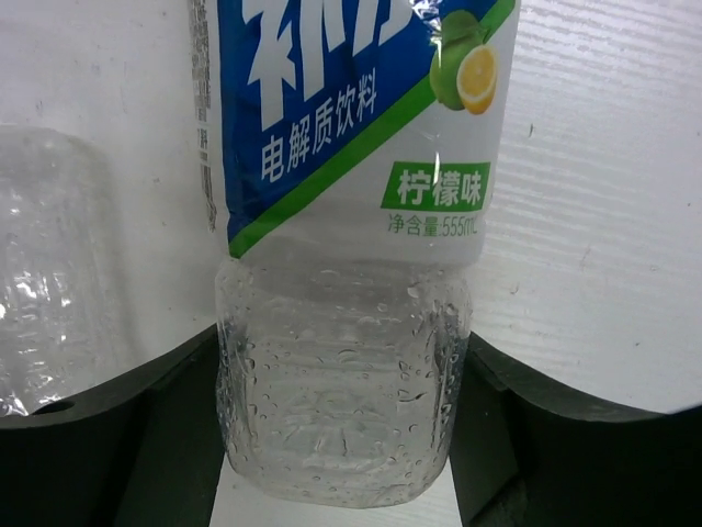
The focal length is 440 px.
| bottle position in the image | (351,165) |
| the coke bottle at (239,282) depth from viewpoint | No coke bottle in view. |
